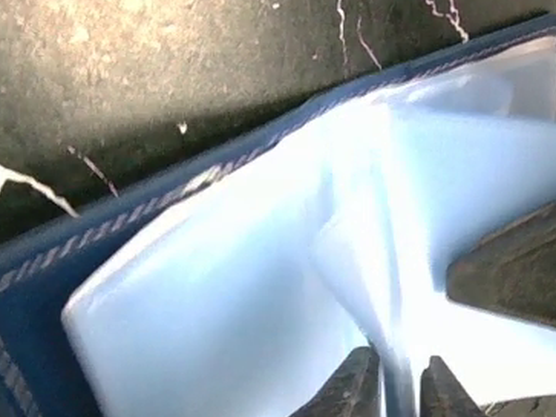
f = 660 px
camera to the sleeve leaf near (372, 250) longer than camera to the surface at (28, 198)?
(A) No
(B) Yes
B
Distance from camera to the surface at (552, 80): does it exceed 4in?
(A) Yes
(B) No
A
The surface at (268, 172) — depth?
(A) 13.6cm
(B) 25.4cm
A
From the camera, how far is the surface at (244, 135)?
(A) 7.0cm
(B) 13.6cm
B
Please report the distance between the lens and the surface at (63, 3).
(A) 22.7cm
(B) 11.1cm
B
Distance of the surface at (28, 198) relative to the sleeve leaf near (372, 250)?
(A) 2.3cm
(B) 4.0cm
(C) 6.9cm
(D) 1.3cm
C
